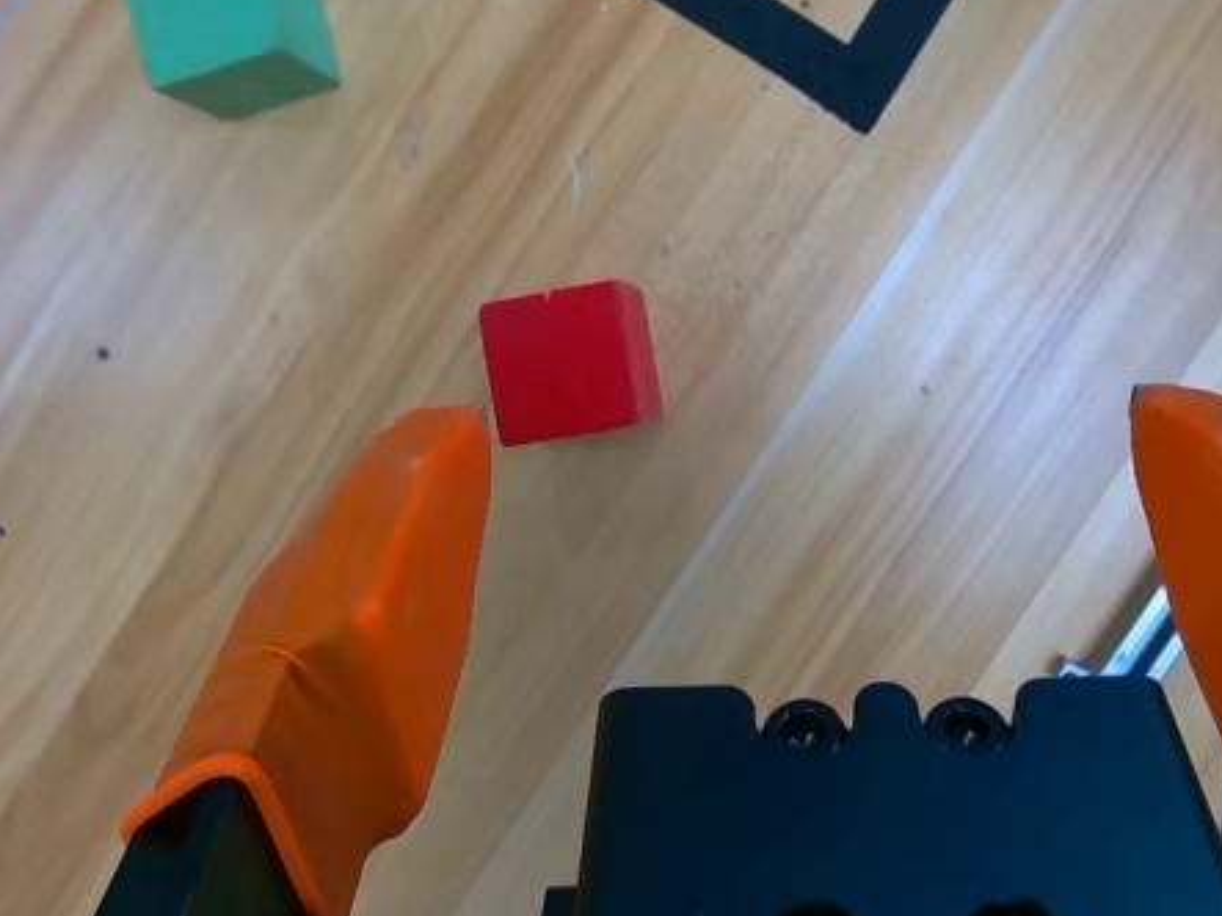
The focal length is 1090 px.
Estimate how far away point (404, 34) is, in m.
0.340
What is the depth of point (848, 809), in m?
0.071
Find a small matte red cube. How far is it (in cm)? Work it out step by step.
Location: (566, 351)
Endpoints: (558, 292), (583, 433)
Size in the image = √((583 - 558)² + (433 - 292)²) = 143 px
Actual size ≈ 3.9 cm
Distance from the camera = focal length × actual size / size in the image = 1090 × 3.9 / 143 = 29.7 cm
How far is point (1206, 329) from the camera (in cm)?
32.2
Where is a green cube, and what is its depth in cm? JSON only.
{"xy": [224, 4], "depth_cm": 30.2}
